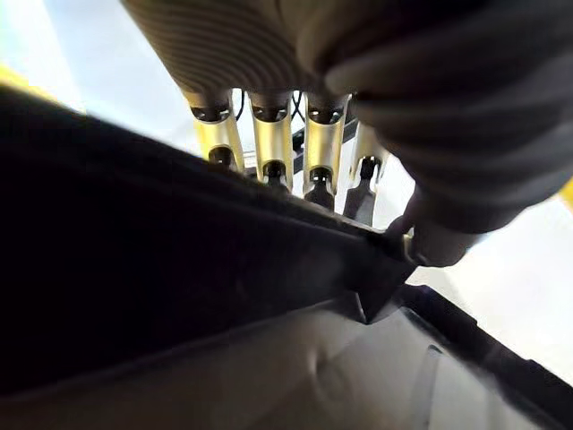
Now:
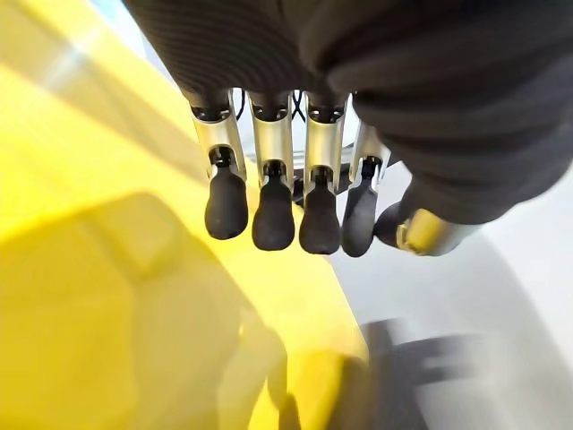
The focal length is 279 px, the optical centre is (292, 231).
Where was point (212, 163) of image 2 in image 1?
moved
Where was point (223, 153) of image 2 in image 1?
on the gripper
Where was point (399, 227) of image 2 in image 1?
on the gripper
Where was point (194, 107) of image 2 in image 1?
on the gripper
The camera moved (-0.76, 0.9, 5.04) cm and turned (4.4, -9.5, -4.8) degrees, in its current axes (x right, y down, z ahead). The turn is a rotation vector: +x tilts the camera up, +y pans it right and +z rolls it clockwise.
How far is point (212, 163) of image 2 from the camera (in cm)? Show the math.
Same point in image 1: it moved, so can't triangulate
Estimated depth ≈ 11.9 cm
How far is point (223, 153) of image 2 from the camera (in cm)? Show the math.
Same point in image 1: it moves with the camera, so can't triangulate
Estimated depth ≈ 11.8 cm
